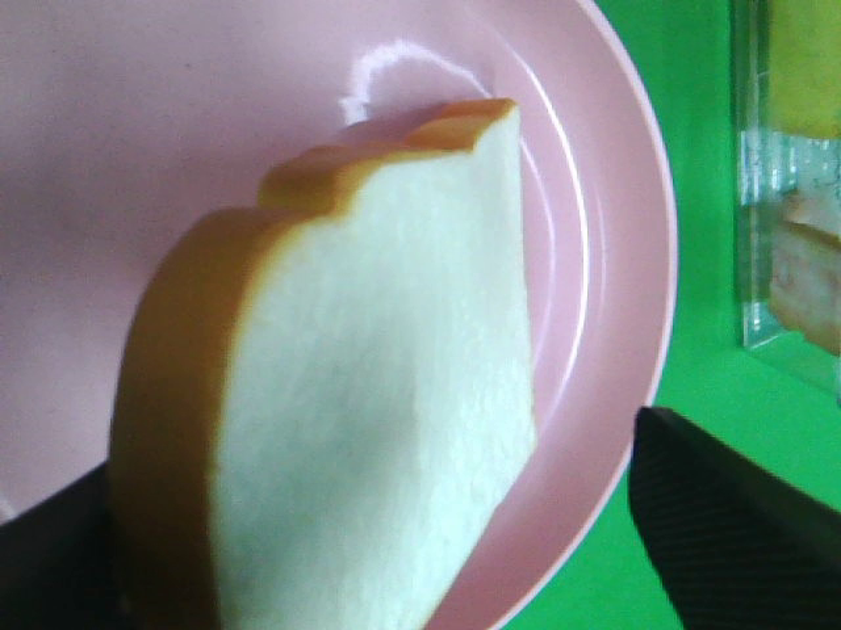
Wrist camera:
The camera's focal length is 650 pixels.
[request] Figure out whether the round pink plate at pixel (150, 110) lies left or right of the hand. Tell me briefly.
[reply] Left!
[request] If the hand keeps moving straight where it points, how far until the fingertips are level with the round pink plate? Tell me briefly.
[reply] 41 mm.
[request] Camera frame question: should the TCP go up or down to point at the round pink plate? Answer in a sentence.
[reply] Shift up, then it points at the round pink plate.
